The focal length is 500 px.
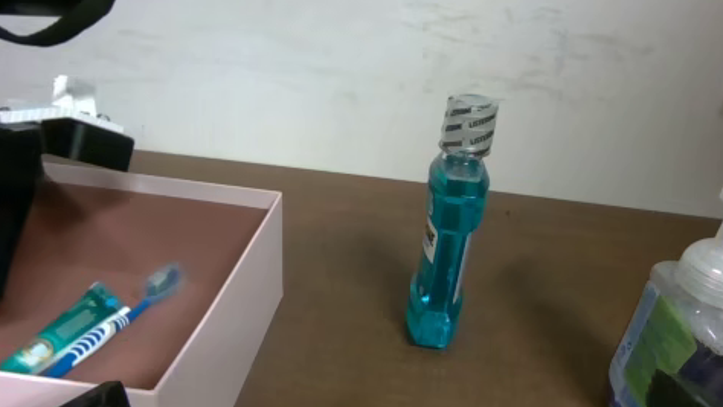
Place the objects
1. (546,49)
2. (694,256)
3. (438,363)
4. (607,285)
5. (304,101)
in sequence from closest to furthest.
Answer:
(694,256) → (438,363) → (607,285) → (546,49) → (304,101)

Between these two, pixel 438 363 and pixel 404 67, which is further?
pixel 404 67

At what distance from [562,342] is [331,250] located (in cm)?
21.5

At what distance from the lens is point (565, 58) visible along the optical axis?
1.796ft

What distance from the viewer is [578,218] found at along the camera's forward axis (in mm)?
572

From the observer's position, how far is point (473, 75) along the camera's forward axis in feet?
1.861

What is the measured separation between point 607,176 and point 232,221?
0.460 m

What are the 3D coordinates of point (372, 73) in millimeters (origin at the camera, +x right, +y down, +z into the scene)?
(14, -149, 580)

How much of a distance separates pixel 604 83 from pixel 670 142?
0.111 metres

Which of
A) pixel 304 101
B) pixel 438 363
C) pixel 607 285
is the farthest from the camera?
pixel 304 101

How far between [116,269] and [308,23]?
13.06 inches

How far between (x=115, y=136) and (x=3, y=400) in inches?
6.67

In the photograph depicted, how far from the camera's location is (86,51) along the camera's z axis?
1.997ft

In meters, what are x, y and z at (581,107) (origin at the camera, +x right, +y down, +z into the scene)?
(0.253, -0.110, 0.568)

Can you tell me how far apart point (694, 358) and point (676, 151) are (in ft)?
1.346

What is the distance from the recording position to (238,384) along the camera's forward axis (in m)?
0.304

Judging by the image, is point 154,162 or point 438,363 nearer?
point 438,363

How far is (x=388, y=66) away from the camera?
57.4 cm

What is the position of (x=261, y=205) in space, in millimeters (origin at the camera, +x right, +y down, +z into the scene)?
(-72, 1, 360)

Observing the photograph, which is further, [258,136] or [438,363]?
[258,136]

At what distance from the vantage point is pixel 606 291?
0.442 meters

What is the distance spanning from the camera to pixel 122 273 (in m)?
0.410

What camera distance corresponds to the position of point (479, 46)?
0.553m
